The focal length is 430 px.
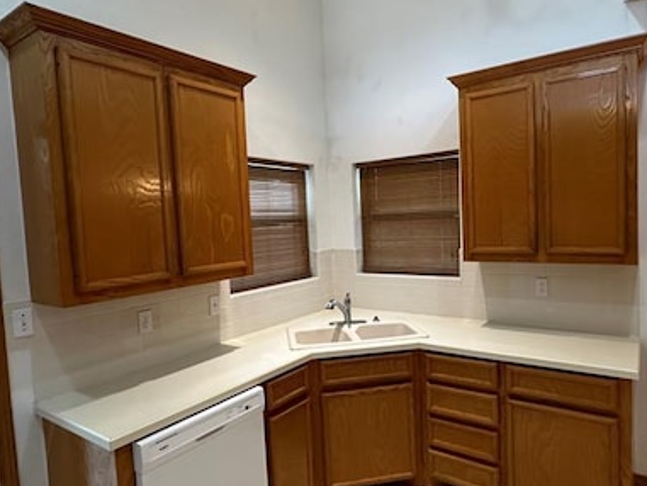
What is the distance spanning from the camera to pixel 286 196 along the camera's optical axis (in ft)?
10.6

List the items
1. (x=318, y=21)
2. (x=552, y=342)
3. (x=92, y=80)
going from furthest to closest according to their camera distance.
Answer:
(x=318, y=21) > (x=552, y=342) > (x=92, y=80)

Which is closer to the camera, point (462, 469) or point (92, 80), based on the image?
point (92, 80)

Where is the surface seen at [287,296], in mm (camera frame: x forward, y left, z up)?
(3097, 234, -381)

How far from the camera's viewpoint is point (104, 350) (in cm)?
212

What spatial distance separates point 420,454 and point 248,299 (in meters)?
1.38

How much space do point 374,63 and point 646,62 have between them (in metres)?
1.70

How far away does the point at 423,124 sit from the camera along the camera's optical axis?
2955mm

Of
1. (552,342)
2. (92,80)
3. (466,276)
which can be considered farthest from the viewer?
(466,276)

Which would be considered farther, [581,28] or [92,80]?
[581,28]

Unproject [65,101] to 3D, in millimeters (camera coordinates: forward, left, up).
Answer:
(1712, 951, 527)

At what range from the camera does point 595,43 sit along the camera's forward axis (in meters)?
2.22

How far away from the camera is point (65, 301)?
1732 millimetres

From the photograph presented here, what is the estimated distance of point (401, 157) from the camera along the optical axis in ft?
10.1

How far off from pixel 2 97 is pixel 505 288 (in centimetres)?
272

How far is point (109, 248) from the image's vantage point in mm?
1834

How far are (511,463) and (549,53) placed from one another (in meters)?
2.23

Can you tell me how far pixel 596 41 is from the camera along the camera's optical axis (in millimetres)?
2308

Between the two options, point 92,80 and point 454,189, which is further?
point 454,189

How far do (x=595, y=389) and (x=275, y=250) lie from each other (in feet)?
6.88

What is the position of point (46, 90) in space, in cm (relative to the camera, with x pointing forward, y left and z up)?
(168, 100, 55)

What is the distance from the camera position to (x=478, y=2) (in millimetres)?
2707

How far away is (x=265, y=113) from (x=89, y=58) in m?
1.30
